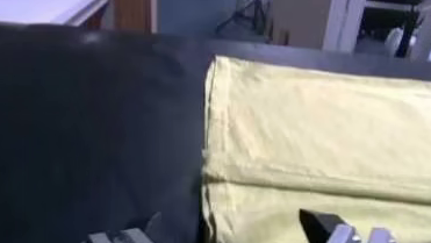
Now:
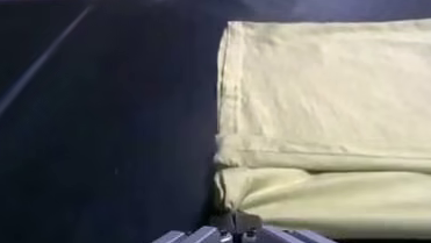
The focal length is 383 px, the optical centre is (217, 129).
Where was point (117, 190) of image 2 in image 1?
out of view
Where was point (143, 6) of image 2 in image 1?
[67, 46]
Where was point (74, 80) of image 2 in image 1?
out of view
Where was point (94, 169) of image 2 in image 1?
out of view
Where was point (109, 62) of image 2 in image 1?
out of view
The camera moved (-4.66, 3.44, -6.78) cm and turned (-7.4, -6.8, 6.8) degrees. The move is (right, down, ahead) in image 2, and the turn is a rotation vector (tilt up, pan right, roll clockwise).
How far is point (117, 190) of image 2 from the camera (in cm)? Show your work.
Same point in image 1: out of view, so can't triangulate
Depth by eye ≈ 28.6 cm
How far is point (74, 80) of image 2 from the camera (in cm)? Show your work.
Same point in image 1: out of view, so can't triangulate
Depth by eye ≈ 42.2 cm
